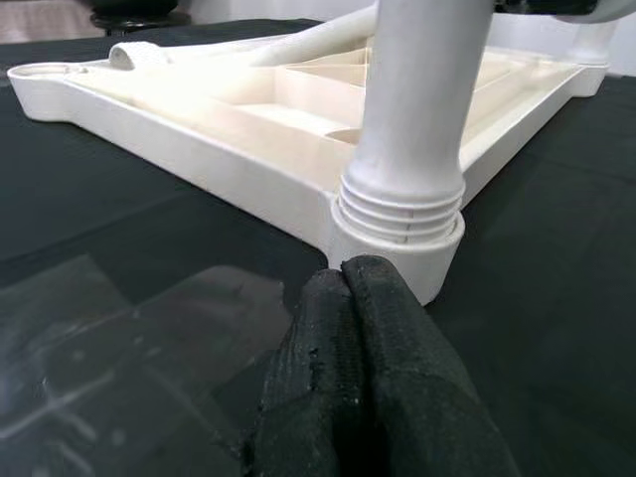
The distance between the lens and the corner socket at x=421, y=265 is 14.2 cm.
Of pixel x=517, y=146 and pixel x=127, y=158, the one with the larger depth is pixel x=517, y=146.
Comparing how far pixel x=28, y=23 and pixel x=426, y=120 are from the camera, the nearer is pixel x=426, y=120.
In camera coordinates, pixel x=474, y=154 has a depth of 21.5 cm.
Of pixel x=142, y=146 and pixel x=578, y=378, the one with the larger depth is pixel x=142, y=146.
The estimated distance from pixel x=474, y=154 to the corner socket at x=421, y=265 is 10.4 cm.
